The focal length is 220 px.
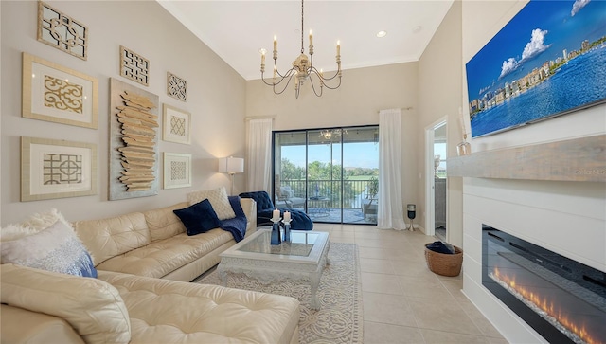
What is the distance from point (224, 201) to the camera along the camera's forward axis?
340 centimetres

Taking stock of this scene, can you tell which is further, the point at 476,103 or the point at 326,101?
the point at 326,101

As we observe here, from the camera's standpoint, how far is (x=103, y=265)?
1898 mm

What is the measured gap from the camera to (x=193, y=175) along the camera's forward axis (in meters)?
3.69

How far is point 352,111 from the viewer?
16.2ft

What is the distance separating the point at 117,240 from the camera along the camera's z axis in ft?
6.94

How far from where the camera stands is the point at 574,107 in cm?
110

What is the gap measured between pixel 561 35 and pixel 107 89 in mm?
3693

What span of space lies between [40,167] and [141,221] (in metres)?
0.93

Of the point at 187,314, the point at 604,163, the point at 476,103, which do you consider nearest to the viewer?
the point at 604,163

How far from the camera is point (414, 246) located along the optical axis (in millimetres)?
3557

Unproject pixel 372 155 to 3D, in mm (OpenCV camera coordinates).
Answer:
(1585, -367, 5004)

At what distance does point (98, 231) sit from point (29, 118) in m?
1.07

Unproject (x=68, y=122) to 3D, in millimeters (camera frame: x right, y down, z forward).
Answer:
(-2156, -453, 2021)

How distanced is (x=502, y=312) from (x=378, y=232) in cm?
272

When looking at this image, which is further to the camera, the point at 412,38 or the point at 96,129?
the point at 412,38

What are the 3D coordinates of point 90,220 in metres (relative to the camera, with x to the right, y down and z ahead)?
(-2.07, 0.47, 2.14)

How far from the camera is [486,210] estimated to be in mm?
1879

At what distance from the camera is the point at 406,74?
4625mm

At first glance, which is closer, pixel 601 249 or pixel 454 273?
pixel 601 249

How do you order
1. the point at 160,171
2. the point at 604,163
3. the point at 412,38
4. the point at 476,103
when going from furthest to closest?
the point at 412,38 → the point at 160,171 → the point at 476,103 → the point at 604,163

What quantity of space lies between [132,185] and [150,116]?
92 centimetres

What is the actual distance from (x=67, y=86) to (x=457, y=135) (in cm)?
429
